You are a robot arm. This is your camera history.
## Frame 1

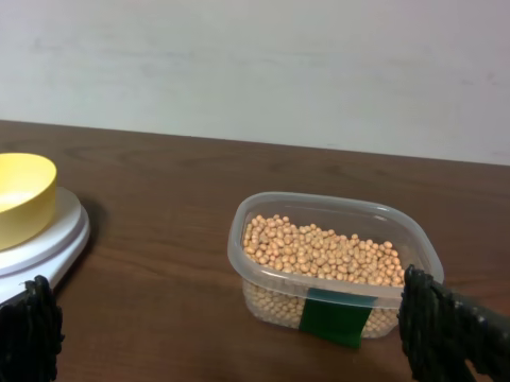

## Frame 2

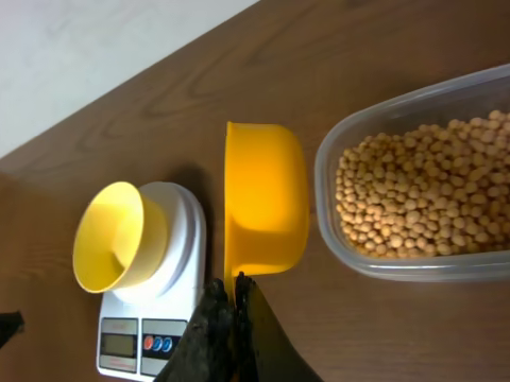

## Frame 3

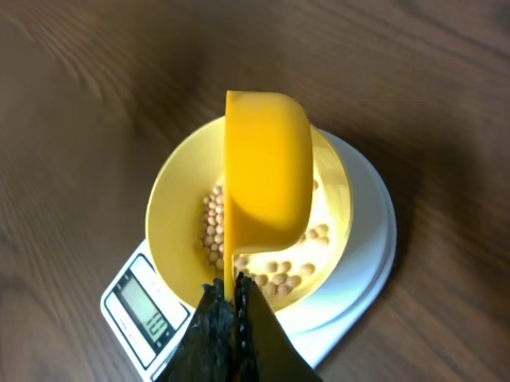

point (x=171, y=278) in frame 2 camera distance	351mm
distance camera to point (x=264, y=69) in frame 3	328mm
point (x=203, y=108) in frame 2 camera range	473mm
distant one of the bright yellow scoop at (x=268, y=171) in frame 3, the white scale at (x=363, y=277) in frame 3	The white scale
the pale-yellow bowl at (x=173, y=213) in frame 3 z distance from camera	220mm
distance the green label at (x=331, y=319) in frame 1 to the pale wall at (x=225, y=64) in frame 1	433mm
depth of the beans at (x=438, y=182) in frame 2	231mm
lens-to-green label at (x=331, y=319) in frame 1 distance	265mm
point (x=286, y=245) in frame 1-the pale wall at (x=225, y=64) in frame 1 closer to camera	Point (x=286, y=245) in frame 1
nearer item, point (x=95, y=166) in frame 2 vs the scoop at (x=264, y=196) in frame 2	The scoop at (x=264, y=196) in frame 2
